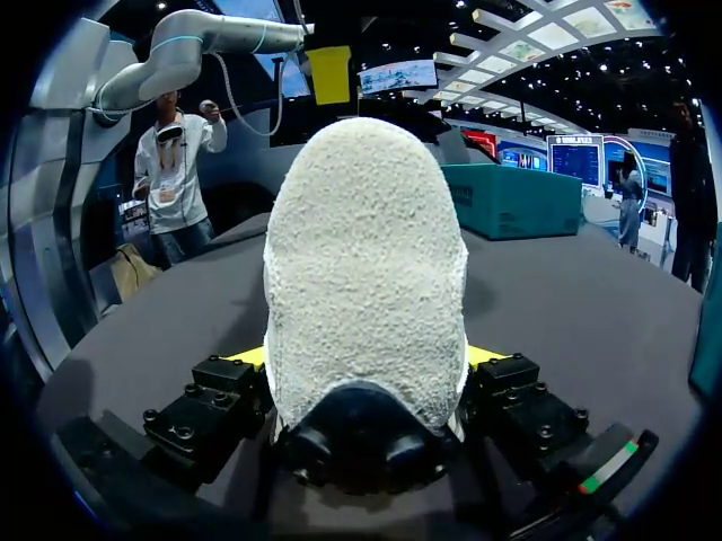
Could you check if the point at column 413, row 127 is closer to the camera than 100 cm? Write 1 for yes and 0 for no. 0
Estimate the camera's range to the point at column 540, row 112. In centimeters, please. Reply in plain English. Seen from the camera, the point at column 540, row 112 lies at a depth of 447.2 cm.
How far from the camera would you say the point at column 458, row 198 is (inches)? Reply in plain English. Seen from the camera, the point at column 458, row 198 lies at a depth of 20.1 in.
